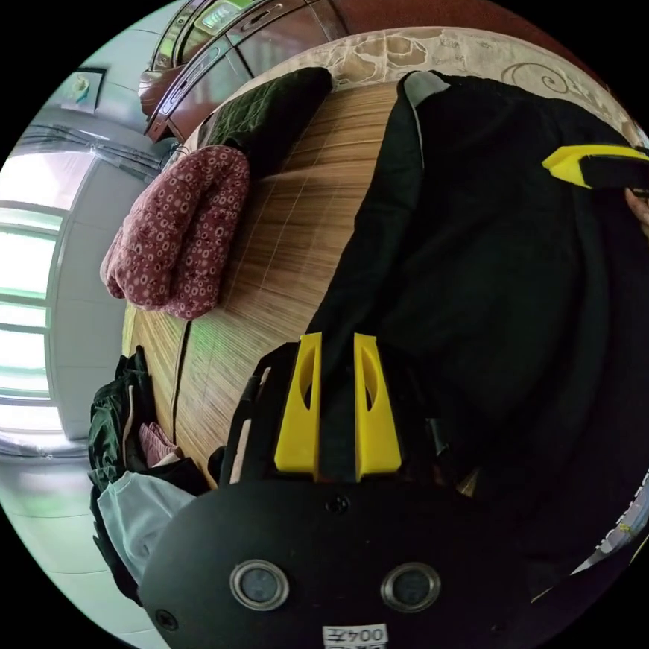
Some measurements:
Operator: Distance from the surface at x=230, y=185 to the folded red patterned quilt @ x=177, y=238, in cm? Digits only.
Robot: 11.5
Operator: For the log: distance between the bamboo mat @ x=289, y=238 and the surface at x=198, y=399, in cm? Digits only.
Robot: 33.3
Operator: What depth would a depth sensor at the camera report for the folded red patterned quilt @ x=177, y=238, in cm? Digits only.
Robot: 24.3
